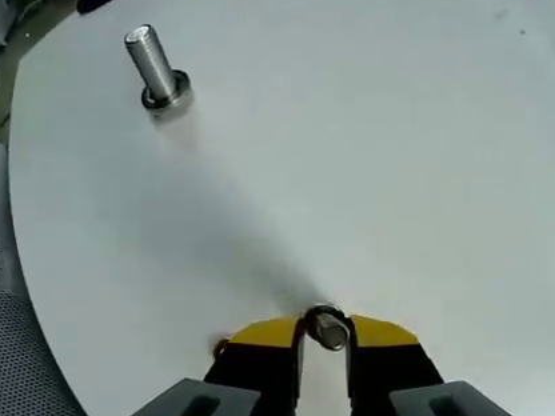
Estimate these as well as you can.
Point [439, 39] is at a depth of 20.5 cm.
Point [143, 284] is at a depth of 14.8 cm.
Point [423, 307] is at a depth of 13.4 cm.
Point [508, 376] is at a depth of 11.1 cm.
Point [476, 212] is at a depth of 14.9 cm.
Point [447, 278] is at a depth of 13.8 cm.
